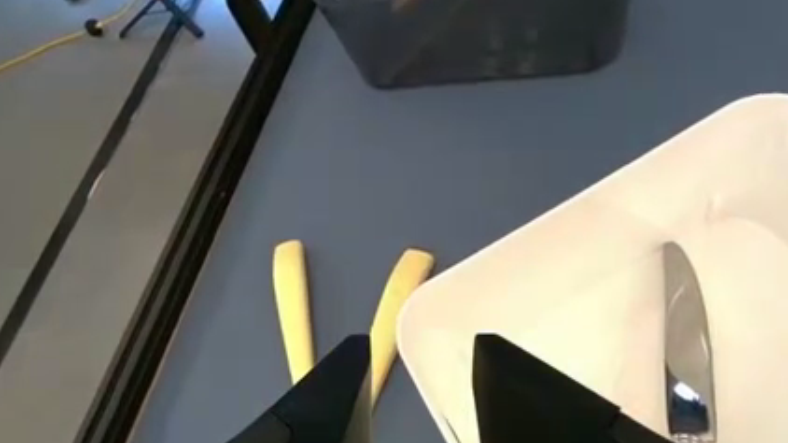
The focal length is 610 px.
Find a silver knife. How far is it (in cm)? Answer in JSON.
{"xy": [688, 339], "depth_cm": 27.5}
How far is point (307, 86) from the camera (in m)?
0.469
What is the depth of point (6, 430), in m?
1.517
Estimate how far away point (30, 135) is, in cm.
217.5
